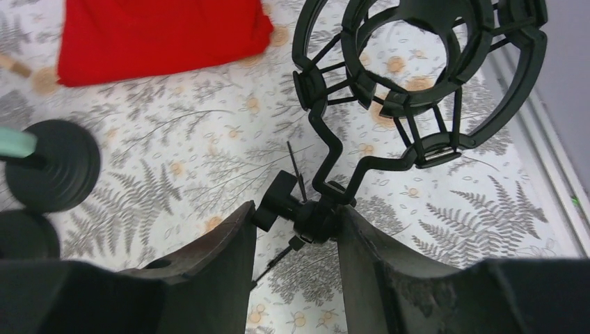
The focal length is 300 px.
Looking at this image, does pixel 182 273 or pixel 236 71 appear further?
pixel 236 71

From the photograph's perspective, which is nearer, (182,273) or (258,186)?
(182,273)

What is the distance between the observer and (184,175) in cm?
34.6

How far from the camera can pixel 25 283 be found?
33 millimetres

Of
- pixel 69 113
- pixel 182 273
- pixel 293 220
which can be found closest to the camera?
pixel 182 273

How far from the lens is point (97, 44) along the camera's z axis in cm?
35.6

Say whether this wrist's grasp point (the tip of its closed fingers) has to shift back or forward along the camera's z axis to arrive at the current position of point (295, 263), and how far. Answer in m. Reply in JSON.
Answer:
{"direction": "forward", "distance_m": 0.172}

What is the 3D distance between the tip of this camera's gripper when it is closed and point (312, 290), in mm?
199

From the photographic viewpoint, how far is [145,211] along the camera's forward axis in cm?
34.4

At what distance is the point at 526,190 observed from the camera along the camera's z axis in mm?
311

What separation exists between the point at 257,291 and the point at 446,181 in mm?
233

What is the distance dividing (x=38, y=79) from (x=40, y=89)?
0.046ft

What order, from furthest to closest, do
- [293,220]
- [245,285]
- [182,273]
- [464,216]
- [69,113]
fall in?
[69,113] → [464,216] → [293,220] → [245,285] → [182,273]

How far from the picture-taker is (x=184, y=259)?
0.078 m

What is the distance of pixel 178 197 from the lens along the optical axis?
343 mm

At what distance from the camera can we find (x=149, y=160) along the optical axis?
35.3cm

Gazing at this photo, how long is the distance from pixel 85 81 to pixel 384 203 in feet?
1.244

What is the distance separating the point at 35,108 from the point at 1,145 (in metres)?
0.186

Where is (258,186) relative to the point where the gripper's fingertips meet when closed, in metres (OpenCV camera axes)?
(-0.043, -0.001, 0.188)

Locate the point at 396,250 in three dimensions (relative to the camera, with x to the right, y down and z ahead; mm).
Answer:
(28, 23, 86)

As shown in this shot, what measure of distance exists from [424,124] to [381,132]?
4.8cm

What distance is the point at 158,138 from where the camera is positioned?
14.00 inches

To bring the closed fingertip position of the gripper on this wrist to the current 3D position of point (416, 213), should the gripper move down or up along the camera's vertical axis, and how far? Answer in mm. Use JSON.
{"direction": "down", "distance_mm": 28}

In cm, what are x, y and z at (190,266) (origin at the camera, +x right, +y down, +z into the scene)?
(-2.5, 2.3, 7.0)

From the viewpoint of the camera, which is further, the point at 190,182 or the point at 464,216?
the point at 190,182

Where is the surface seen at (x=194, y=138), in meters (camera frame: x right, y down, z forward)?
(-0.121, -0.037, 0.352)
